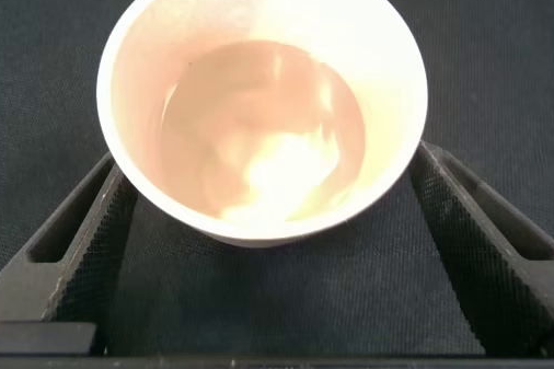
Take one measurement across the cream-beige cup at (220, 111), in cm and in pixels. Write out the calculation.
Actual span: about 8.1 cm
Edge pixels: (99, 111), (426, 111)
Span in the image = 426 - 99 = 327 px
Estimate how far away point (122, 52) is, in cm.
9.3
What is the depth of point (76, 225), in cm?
9.0
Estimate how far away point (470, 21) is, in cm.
19.7
